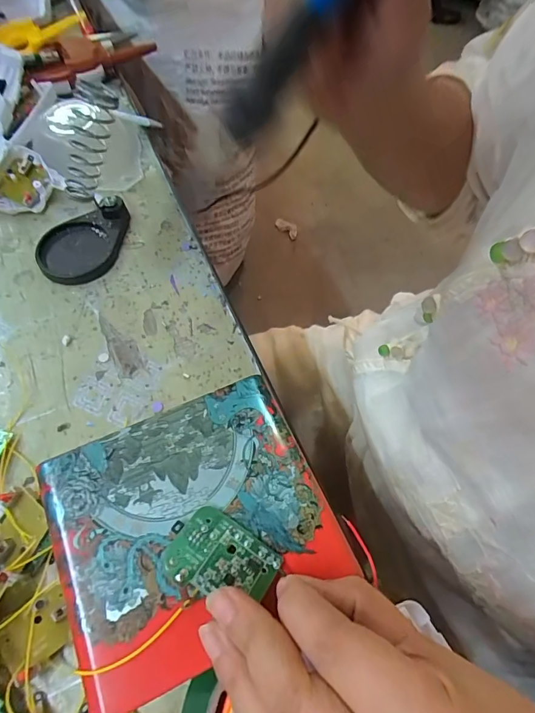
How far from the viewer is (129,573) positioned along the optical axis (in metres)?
0.17

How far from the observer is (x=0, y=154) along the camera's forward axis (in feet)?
1.24

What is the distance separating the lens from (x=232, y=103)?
777mm

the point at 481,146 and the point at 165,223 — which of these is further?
the point at 165,223

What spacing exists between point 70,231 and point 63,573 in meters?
0.31

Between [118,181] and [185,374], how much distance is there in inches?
8.87

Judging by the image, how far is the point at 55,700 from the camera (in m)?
0.23

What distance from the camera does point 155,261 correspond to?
370 mm

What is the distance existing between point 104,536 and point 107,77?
21.24 inches

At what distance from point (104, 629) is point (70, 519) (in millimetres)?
47

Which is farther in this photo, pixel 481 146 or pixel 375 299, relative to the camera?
pixel 375 299

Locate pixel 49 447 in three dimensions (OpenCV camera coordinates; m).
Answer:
(-0.153, 0.064, 0.291)

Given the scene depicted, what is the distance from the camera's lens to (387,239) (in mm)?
1312

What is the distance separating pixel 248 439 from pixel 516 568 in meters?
0.16

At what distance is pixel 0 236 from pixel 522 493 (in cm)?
45.0

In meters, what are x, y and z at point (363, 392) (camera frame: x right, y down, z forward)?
(0.082, 0.031, 0.354)

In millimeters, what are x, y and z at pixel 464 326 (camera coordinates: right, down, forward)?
(107, -16, 224)

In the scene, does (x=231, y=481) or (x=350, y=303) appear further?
(x=350, y=303)

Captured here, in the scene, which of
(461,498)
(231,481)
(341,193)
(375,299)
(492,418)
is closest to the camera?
(231,481)

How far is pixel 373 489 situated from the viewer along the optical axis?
35.8cm

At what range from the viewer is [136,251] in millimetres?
376

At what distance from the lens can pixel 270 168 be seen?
95.2 centimetres

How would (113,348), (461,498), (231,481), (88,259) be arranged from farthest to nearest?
(88,259) > (113,348) > (461,498) > (231,481)
